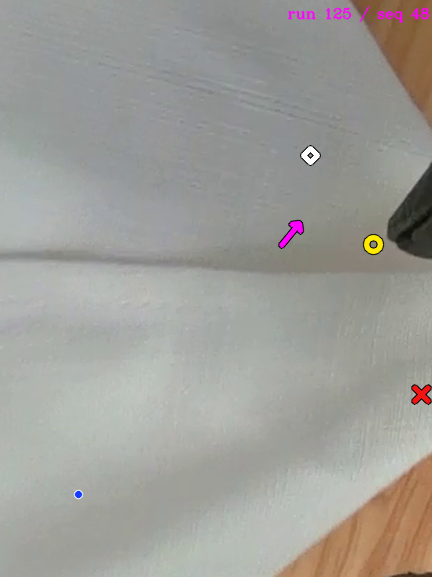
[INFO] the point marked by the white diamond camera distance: 19 cm
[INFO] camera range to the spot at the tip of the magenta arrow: 19 cm
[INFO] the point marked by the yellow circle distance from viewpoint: 20 cm
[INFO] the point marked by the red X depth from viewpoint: 20 cm
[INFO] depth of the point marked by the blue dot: 19 cm
